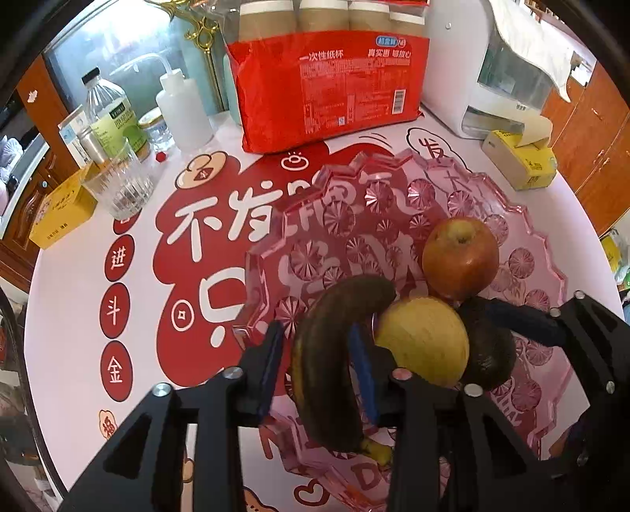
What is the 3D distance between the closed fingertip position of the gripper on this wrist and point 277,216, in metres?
0.076

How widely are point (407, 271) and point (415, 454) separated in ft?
0.601

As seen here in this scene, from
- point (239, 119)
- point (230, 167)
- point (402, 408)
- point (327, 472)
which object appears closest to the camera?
point (402, 408)

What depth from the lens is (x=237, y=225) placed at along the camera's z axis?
0.778ft

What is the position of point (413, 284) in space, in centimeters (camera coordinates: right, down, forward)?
(9.0, 1.6, 20.5)

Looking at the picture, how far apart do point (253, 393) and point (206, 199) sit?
0.243 meters

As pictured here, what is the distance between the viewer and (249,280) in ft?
0.449

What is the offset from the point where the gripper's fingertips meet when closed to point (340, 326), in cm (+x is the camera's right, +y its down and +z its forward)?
(1.5, -0.1, 0.3)

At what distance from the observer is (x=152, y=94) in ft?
0.805

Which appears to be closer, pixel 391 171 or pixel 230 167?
pixel 391 171

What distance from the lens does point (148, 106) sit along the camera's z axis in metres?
0.259

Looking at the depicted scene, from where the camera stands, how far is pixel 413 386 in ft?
0.227

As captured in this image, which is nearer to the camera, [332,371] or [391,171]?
[332,371]

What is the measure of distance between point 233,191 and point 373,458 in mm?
281

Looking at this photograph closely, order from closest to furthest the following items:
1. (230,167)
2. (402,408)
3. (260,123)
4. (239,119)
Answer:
(402,408), (260,123), (230,167), (239,119)

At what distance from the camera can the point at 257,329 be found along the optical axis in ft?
0.413

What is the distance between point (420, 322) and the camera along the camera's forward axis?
120 millimetres

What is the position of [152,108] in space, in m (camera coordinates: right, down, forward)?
(-0.264, -0.260, 0.267)

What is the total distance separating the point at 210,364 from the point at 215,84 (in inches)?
17.77

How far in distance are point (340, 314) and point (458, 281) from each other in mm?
97

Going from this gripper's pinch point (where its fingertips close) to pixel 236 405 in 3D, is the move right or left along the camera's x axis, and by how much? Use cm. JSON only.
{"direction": "left", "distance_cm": 2.5}

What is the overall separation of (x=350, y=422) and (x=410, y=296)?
12.6 cm

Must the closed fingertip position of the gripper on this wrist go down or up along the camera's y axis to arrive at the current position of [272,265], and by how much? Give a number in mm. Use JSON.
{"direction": "up", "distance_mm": 36}

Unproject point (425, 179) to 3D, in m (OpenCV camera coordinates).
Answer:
(0.100, -0.079, 0.191)

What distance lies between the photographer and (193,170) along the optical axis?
27.9 centimetres

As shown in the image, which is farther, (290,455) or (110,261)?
(110,261)

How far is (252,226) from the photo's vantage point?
0.774ft
